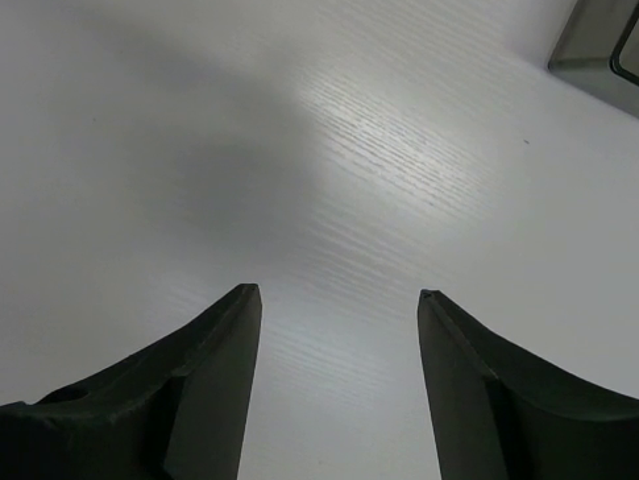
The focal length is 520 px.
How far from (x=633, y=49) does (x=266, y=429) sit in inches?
11.97

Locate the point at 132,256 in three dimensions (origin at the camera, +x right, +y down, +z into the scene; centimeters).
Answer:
(-10.0, 0.9, 28.1)

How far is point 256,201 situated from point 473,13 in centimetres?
15.0

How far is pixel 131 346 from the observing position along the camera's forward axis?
295 millimetres

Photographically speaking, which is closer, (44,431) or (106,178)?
(44,431)

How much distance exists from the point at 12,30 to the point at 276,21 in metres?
0.12

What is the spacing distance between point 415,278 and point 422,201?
0.05 meters

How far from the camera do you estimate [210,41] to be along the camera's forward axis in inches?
10.04

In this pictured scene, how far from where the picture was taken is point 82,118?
26.0 centimetres

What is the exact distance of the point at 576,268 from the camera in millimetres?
308

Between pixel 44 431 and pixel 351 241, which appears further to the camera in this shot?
pixel 351 241

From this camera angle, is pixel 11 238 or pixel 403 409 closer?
pixel 11 238

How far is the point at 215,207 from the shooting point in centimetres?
27.8

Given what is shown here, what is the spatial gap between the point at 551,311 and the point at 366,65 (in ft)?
0.61

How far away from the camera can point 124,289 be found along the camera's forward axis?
286 millimetres

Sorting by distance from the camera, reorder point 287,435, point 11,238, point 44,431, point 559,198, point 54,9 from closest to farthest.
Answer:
point 44,431
point 54,9
point 11,238
point 559,198
point 287,435

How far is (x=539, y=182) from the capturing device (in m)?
0.29

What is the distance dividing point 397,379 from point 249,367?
197mm

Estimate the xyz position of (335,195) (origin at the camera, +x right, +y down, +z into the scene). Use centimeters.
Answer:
(0.9, -2.4, 28.2)

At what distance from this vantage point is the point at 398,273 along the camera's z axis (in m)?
0.30

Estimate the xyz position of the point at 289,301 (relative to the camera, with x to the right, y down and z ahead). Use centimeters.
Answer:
(-1.7, 3.5, 29.6)

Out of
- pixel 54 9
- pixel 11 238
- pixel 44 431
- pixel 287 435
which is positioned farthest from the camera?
pixel 287 435

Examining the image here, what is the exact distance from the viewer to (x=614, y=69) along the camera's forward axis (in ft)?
0.70
